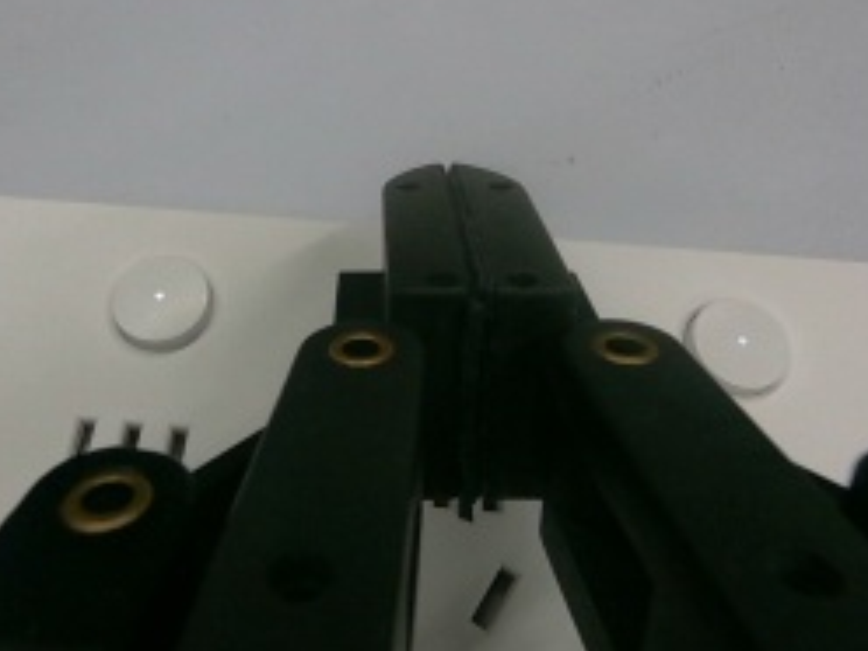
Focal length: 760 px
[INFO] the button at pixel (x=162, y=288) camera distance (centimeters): 11
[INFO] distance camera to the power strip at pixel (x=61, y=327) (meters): 0.11
